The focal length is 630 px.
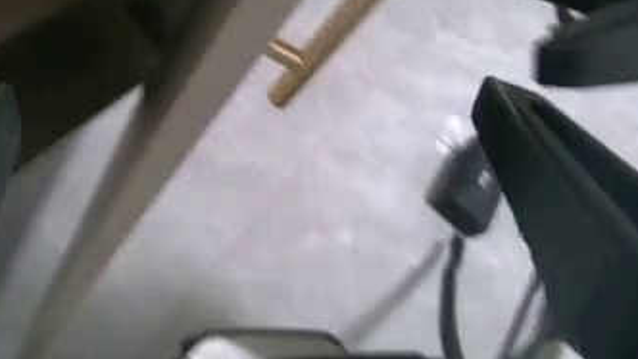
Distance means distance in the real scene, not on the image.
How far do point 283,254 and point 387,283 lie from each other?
173 millimetres

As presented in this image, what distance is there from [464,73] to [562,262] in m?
1.258

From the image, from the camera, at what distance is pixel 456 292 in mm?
1048

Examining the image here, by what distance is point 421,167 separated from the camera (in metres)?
1.138

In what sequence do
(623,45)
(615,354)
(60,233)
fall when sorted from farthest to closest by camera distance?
(60,233) → (623,45) → (615,354)

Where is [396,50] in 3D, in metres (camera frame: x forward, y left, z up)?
(1.250, -0.146, 0.253)

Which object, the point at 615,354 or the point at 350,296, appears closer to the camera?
the point at 615,354

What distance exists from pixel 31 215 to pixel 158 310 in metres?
0.202

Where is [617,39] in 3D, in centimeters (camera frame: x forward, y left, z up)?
(17.9, -7.8, 3.8)

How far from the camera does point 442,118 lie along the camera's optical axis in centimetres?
122.8

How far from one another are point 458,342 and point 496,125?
0.925 m

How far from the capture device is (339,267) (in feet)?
3.190

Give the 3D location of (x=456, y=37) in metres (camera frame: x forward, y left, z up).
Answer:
(1.368, -0.282, 0.302)

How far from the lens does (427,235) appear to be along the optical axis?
1.077 meters

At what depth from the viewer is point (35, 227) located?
0.742m

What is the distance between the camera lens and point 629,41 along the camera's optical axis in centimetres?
17.9

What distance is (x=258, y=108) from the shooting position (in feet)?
3.335

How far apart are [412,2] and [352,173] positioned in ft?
1.596

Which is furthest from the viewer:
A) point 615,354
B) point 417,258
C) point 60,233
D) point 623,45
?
point 417,258

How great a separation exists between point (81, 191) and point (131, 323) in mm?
188

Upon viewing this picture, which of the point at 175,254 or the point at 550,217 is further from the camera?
the point at 175,254

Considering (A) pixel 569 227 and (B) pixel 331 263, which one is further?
(B) pixel 331 263

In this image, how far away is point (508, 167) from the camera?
129 mm
